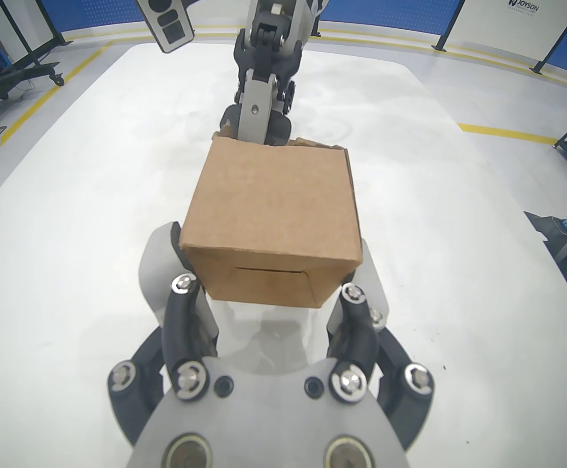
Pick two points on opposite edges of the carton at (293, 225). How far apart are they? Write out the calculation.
True size ~ 7.7 cm
Opposite edges: (186, 215), (359, 232)
Apparent size = sqrt((359 - 186)**2 + (232 - 215)**2) = 174 px
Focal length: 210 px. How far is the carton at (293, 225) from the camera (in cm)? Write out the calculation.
Depth = focal length * true size / apparent size = 210 * 7.7 / 174 = 9.3 cm
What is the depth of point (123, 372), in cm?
6.7
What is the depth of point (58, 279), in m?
0.156
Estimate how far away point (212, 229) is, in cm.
8.9
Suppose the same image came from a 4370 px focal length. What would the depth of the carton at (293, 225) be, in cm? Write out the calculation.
Depth = focal length * true size / apparent size = 4370 * 7.7 / 174 = 193.4 cm
